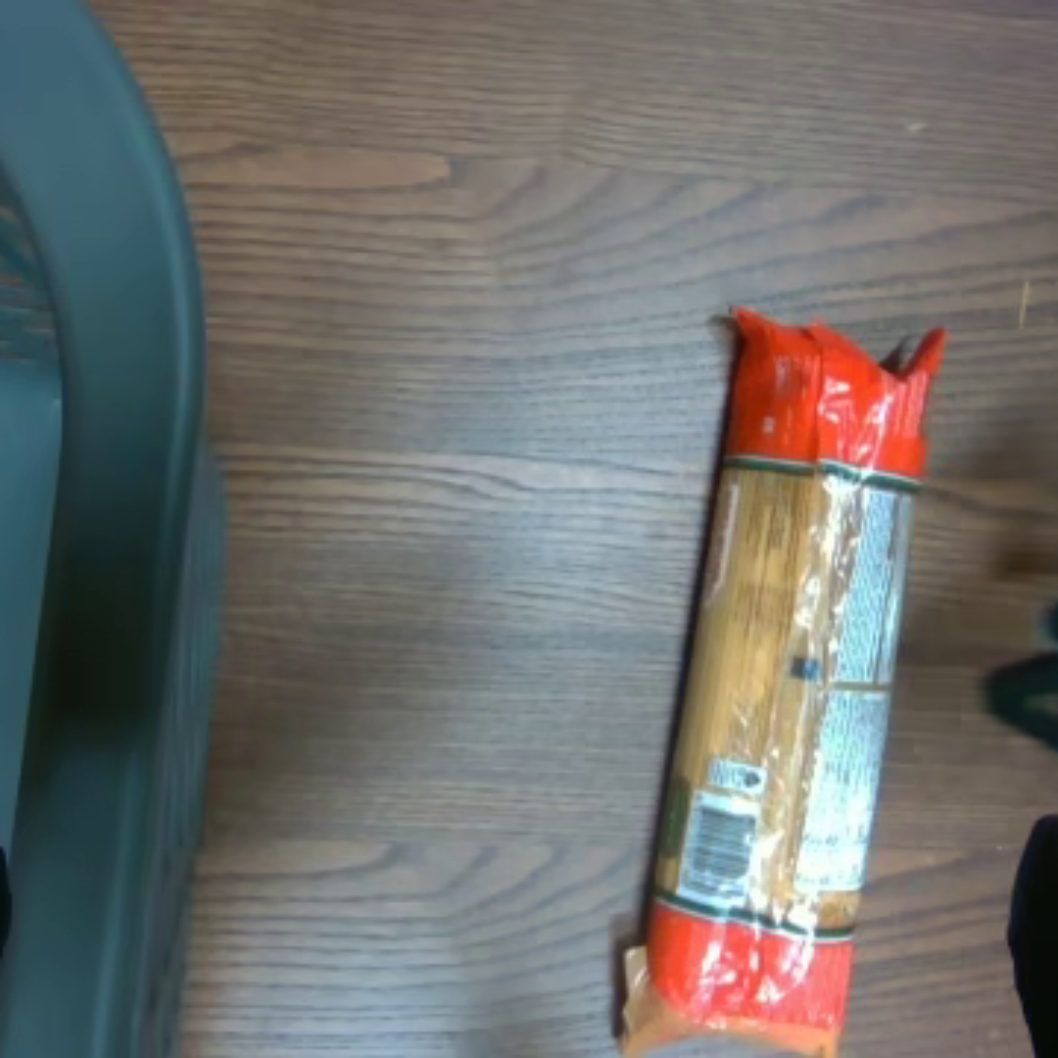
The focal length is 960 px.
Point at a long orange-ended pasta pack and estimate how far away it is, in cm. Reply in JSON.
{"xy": [742, 965], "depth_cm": 37.7}
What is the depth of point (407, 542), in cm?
39.4
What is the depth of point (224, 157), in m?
0.385
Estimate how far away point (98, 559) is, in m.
0.129
